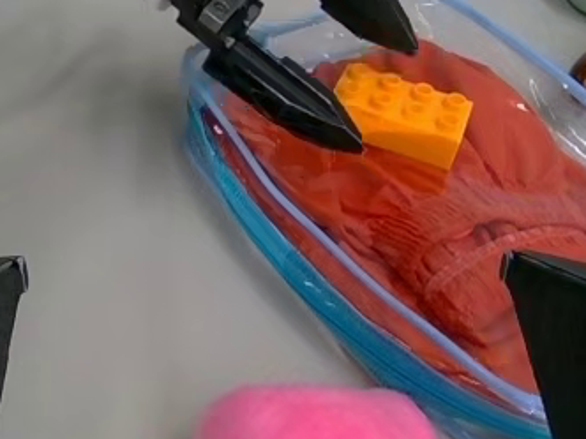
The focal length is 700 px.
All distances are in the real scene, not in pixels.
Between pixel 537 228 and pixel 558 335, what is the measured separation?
23.8 centimetres

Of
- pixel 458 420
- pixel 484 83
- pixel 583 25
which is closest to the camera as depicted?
pixel 458 420

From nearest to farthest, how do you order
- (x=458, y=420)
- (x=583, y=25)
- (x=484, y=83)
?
(x=458, y=420) < (x=484, y=83) < (x=583, y=25)

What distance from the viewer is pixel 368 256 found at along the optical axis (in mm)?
295

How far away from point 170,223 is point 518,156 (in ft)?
0.563

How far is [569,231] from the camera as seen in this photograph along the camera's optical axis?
0.322m

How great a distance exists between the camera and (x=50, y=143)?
342 millimetres

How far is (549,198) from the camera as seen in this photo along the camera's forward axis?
34.0cm

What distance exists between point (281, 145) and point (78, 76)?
5.30 inches

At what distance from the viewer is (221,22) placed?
274 mm

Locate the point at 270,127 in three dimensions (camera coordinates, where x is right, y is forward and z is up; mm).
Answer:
(-11, 329, 43)

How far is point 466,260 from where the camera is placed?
0.292 metres

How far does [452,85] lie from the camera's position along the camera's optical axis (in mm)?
368

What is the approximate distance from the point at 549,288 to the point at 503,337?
18.8 cm

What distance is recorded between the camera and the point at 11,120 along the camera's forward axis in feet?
1.142

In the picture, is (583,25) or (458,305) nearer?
(458,305)

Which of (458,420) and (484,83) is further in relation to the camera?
(484,83)

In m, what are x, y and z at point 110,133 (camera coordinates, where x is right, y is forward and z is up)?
(-0.094, 0.354, 0.045)

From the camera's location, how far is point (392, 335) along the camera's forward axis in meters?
0.262

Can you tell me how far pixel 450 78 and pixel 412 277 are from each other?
0.443 feet

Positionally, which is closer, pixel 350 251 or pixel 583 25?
pixel 350 251

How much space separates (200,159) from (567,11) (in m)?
0.360

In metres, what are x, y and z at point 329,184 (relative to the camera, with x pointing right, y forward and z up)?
(0.015, 0.311, 0.016)
